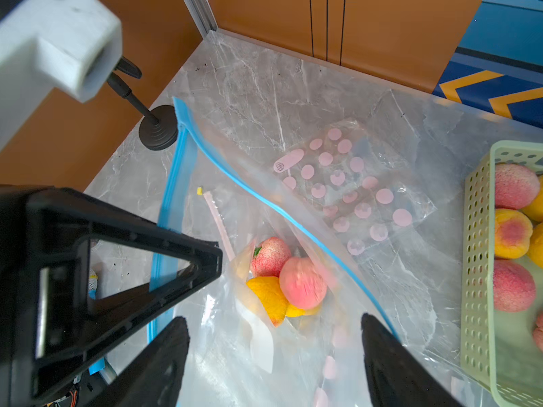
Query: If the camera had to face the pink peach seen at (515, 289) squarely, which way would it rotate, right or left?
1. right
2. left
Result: 1
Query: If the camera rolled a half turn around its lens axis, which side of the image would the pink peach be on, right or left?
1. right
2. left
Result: 2
